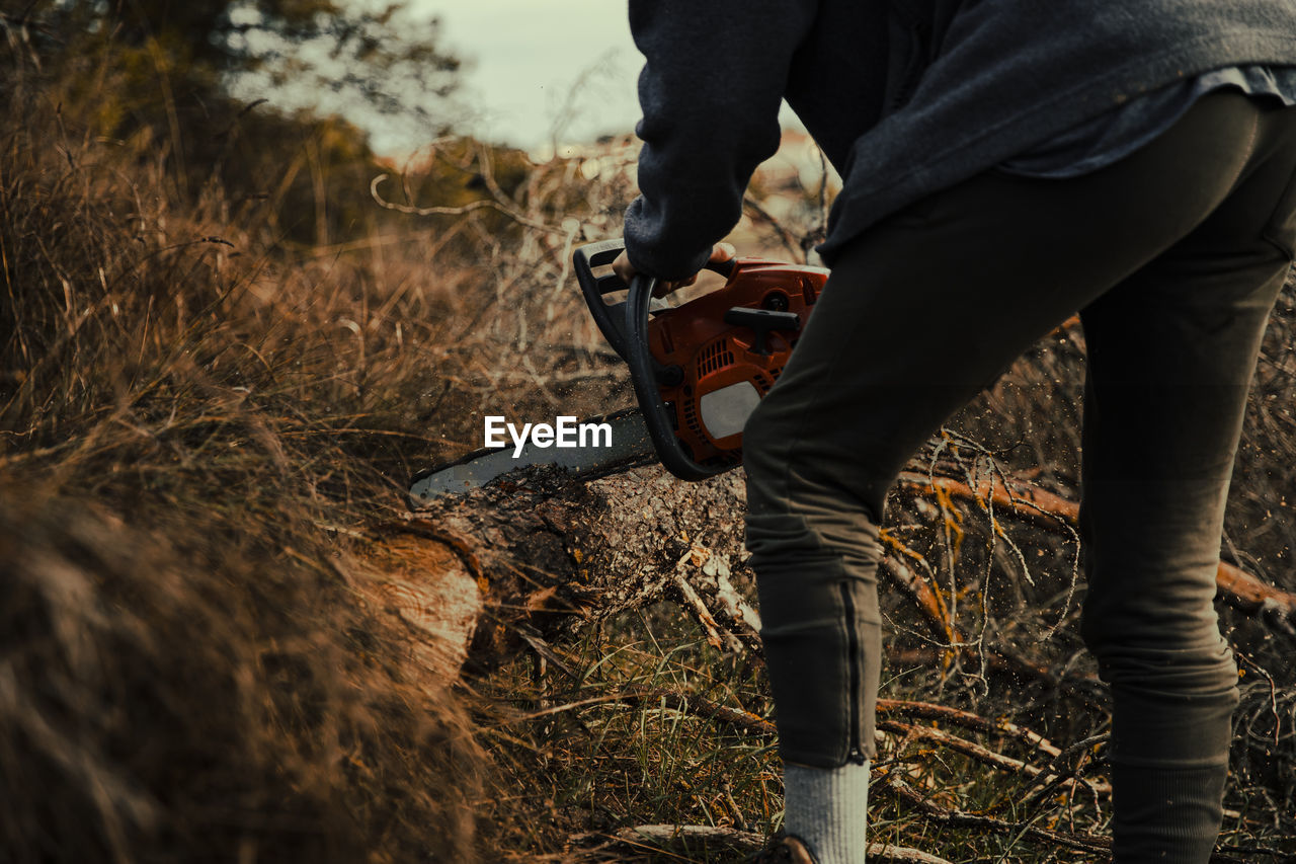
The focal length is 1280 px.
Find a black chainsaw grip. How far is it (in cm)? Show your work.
Position in the image: (649, 387)
Edges: (632, 281), (680, 477)
Apparent size = √((680 − 632)² + (477 − 281)²) = 202 px
Physical size ≈ 21.0 cm
Depth = focal length × physical size ÷ apparent size = 1280 × 21.0 ÷ 202 = 133.1 cm
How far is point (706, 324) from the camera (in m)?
1.359
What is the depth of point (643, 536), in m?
1.406
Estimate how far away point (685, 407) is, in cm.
136.3
